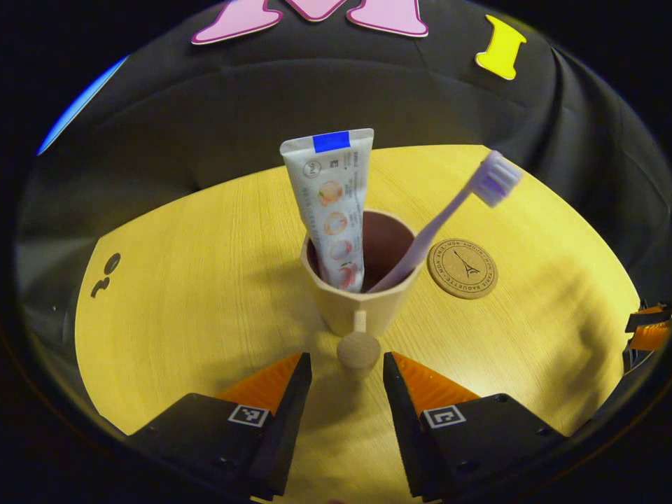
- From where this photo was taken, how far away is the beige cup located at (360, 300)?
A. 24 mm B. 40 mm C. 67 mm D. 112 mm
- D. 112 mm
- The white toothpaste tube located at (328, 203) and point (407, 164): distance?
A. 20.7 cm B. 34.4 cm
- B. 34.4 cm
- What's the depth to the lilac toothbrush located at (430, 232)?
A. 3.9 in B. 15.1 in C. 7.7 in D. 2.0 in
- A. 3.9 in
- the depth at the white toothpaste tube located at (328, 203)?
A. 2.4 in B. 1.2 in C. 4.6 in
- C. 4.6 in
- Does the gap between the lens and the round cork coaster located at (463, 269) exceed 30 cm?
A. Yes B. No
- B. No
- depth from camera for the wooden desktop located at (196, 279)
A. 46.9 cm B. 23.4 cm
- B. 23.4 cm
